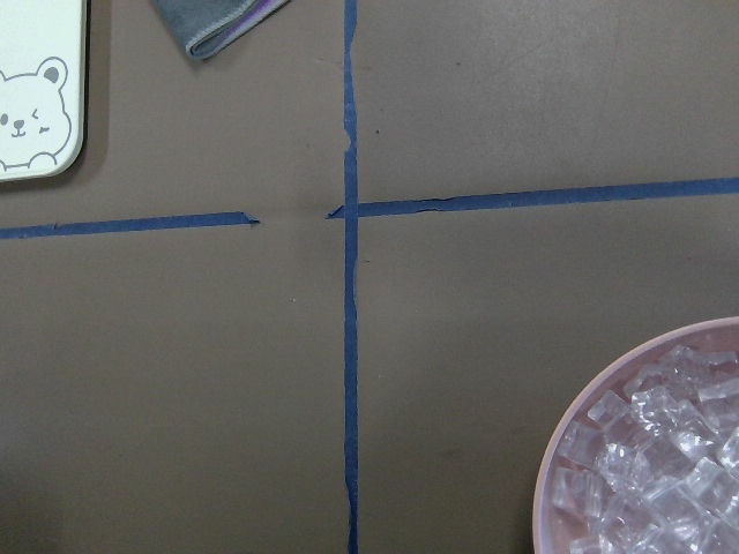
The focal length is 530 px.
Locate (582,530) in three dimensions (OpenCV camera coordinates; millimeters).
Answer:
(119, 143, 299)

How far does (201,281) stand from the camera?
16.49 inches

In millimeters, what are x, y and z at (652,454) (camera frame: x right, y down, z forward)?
(151, 96, 286)

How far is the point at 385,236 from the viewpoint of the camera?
1.266 ft

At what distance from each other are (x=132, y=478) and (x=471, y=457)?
26.6 centimetres

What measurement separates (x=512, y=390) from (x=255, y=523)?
8.29 inches

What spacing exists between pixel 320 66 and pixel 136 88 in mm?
163

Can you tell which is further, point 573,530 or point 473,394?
point 473,394

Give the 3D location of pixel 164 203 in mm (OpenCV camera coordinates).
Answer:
(-167, -58, 432)

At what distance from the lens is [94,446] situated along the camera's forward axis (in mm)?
431

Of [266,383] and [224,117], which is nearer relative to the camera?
[266,383]

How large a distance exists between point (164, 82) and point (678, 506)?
0.463m

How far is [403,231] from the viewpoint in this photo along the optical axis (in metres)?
0.383

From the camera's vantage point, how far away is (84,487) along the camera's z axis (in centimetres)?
43.0

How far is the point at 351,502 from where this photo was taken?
376 millimetres

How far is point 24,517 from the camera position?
17.37 inches

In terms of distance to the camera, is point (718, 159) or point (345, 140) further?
point (345, 140)

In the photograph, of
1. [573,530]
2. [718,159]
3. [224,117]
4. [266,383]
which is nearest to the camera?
[573,530]

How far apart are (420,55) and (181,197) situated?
0.216 m

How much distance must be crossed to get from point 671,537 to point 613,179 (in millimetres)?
213

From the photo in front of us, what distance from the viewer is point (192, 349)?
41.6 cm

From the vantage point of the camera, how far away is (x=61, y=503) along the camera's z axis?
1.423 feet

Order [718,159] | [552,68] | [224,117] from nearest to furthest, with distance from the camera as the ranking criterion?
[718,159], [552,68], [224,117]
